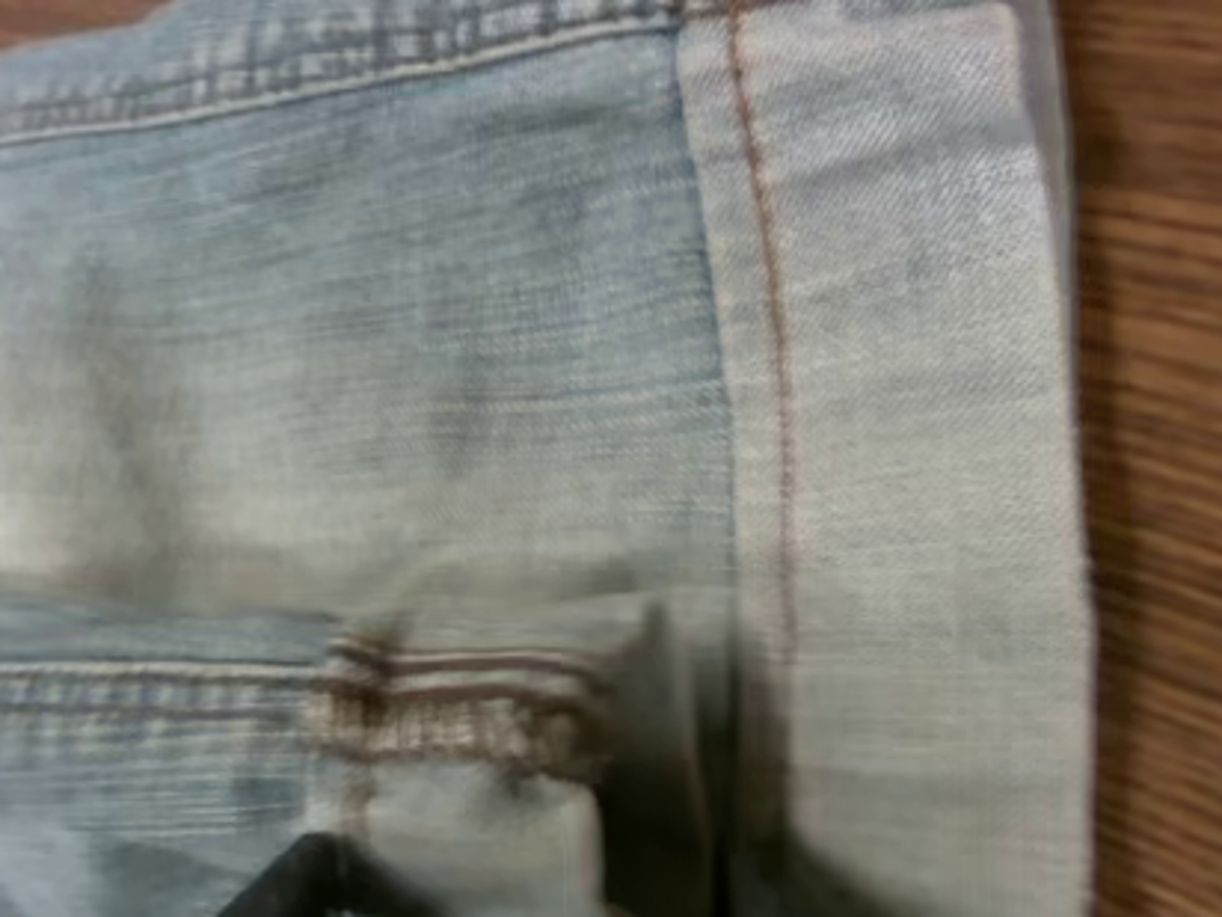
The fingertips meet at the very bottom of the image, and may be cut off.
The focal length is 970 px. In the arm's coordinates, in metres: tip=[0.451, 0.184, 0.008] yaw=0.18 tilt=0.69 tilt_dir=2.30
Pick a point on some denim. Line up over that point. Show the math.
Denim: pixel (301, 313)
Going straight down, the gripper lands at: (548, 884)
Offset right in the image ≈ -0.045 m
Offset up in the image ≈ 0.070 m
Image right, in the arm's axes = (cos(yaw), sin(yaw)) = (cos(0.18), sin(0.18)) = (0.984, 0.179)
Image up, in the arm's axes = (-sin(yaw), cos(yaw)) = (-0.179, 0.984)
Move = offset right × image right + offset up × image up = -0.045 × (0.984, 0.179) + 0.070 × (-0.179, 0.984) = (-0.057, 0.061) m
Target = tip + move = (0.451, 0.184) + (-0.057, 0.061) = (0.394, 0.245) m
Distance to move = √((-0.057)² + 0.061²) = 0.083 m
Lined up already (within 0.02 m)? 0.083 ≥ 0.02, so no
